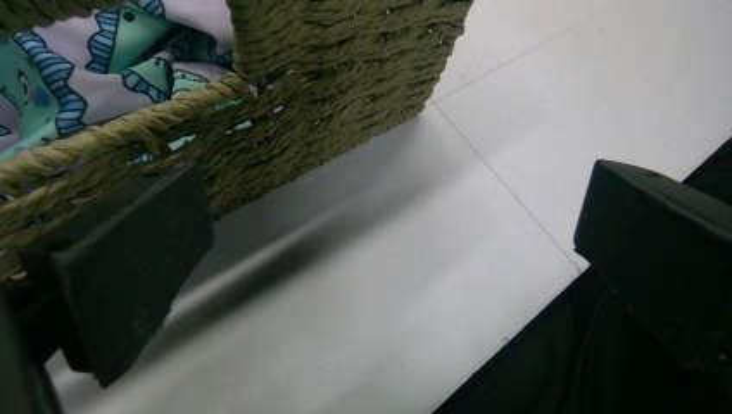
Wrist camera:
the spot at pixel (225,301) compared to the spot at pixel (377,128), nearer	The spot at pixel (225,301).
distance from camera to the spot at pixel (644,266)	7.2 centimetres.
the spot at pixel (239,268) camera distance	14.3 centimetres.
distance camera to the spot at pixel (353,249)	15.3 centimetres.
